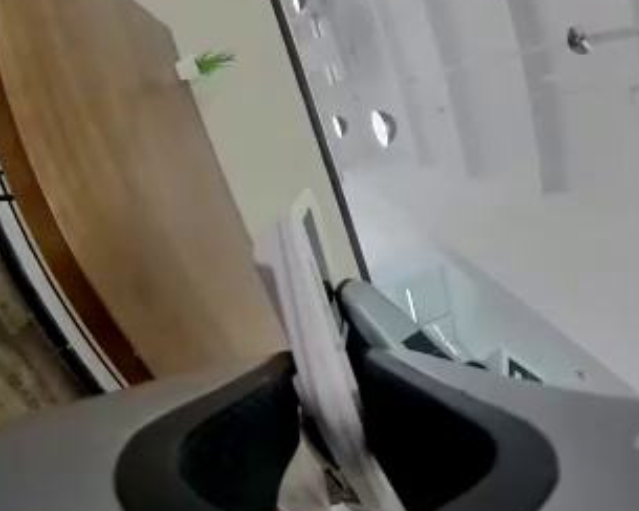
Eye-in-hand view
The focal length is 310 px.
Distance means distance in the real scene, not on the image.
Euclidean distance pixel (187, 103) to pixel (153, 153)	28.3 cm.
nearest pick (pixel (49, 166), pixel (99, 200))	Pixel (49, 166).
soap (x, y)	Not visible.
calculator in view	No.
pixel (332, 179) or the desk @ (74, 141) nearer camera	The desk @ (74, 141).
